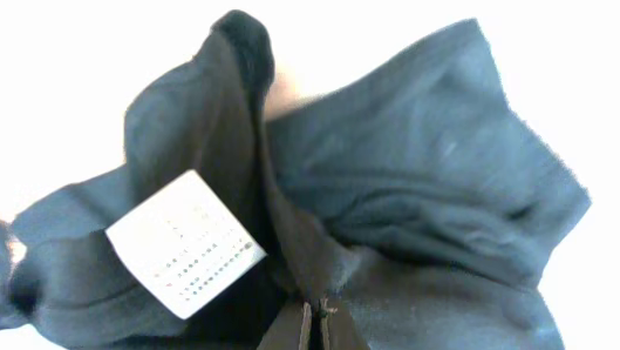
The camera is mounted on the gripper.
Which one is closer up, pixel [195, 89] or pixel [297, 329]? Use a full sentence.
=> Comparing pixel [195, 89] and pixel [297, 329], the smaller distance from the camera belongs to pixel [297, 329].
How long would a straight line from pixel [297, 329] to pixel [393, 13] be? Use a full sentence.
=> distance from pixel [297, 329] to pixel [393, 13] is roughly 8.5 in
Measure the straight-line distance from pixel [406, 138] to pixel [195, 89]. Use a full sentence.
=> The direct distance between pixel [406, 138] and pixel [195, 89] works out to 5.7 in.
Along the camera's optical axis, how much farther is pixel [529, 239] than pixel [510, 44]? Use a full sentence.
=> Measured from the camera, pixel [529, 239] sits behind pixel [510, 44] by 1.4 in.
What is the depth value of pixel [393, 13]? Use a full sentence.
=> From the lens, pixel [393, 13] is about 9.2 in away.
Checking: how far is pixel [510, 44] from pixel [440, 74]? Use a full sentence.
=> The distance from pixel [510, 44] to pixel [440, 74] is 1.8 in.
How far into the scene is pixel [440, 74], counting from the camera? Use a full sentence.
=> The estimated depth of pixel [440, 74] from the camera is 9.7 in.
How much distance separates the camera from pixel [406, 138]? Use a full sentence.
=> From the viewpoint of this photo, pixel [406, 138] is 10.3 in away.
